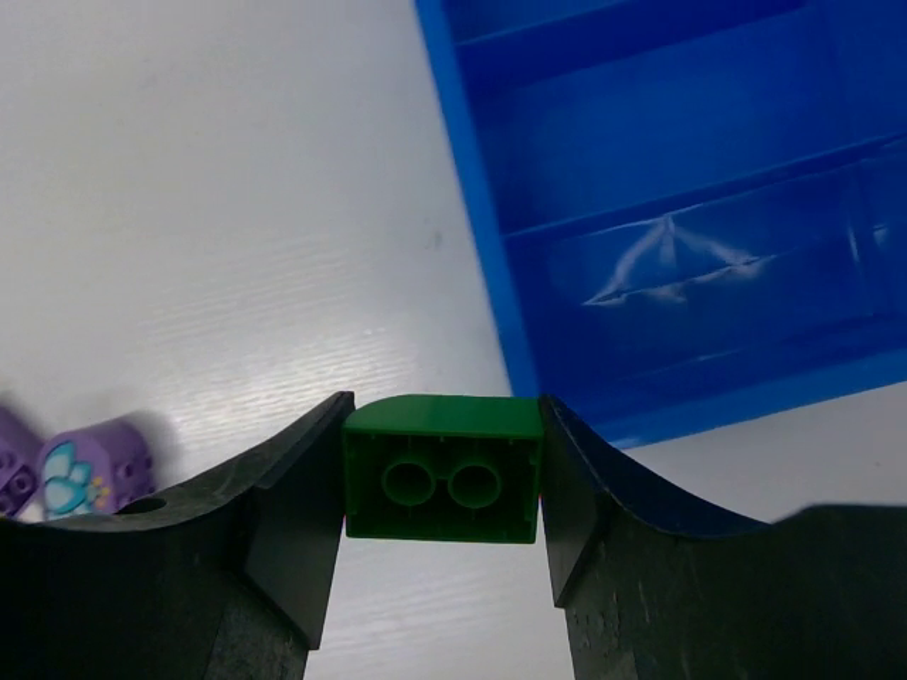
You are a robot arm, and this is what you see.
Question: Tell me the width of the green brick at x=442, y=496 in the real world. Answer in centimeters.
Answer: It's about 4.4 cm across.

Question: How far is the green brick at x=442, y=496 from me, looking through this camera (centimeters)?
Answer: It's about 13.0 cm away.

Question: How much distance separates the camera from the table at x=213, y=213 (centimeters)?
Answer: The camera is 29.7 cm from the table at x=213, y=213.

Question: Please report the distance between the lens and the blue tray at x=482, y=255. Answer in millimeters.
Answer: Depth: 213 mm.

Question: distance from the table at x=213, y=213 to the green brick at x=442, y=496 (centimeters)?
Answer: Somewhere around 23.5 cm.

